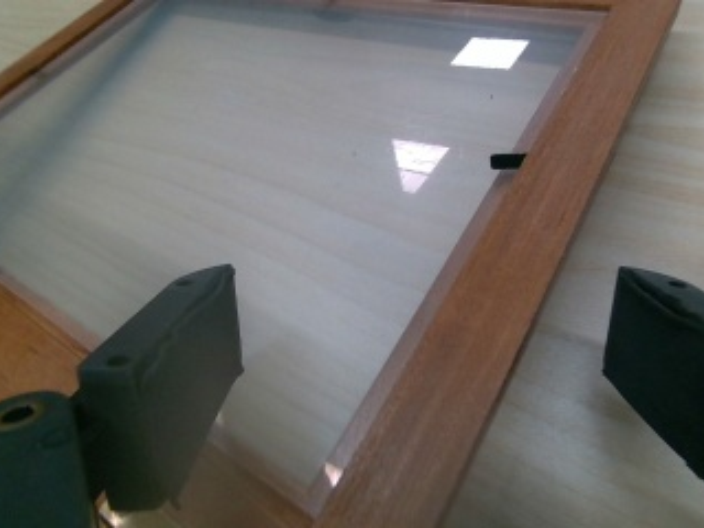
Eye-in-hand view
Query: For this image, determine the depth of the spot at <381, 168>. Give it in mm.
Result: 165 mm
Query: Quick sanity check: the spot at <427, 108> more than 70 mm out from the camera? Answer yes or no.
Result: Yes
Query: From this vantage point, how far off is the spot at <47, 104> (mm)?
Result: 265 mm
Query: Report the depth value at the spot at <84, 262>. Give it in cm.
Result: 19.7 cm
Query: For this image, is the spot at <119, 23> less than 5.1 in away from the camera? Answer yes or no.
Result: No
